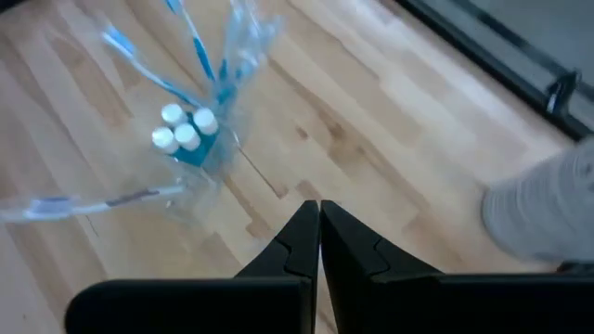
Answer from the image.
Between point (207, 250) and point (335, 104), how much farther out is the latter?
6.8cm
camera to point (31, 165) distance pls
41.9cm
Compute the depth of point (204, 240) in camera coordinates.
37.9cm
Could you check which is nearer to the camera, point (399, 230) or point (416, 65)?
point (399, 230)
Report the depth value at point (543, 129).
42.1cm
